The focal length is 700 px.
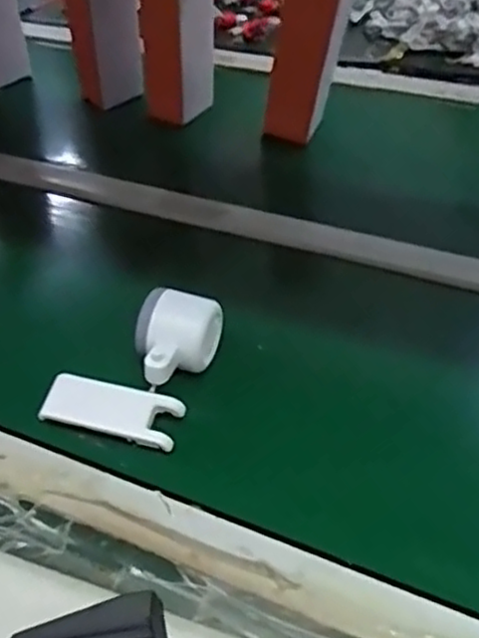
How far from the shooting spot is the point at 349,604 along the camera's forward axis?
0.42m

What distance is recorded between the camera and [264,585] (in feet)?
1.38

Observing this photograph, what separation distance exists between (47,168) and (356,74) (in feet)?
1.30

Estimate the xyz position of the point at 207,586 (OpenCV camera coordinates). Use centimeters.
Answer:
(-2.1, 16.5, 41.6)

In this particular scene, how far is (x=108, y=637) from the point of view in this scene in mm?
294

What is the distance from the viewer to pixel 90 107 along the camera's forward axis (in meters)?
0.92

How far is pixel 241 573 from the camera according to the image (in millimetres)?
425

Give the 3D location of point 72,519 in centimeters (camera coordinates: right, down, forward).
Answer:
(-11.3, 13.5, 44.8)

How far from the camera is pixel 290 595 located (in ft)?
1.38

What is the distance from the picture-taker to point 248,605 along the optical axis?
1.348ft

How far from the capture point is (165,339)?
52.8cm

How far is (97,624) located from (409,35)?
36.59 inches

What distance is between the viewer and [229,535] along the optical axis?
449mm

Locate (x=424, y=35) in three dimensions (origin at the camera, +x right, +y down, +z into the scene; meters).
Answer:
(0.234, -0.367, 1.005)
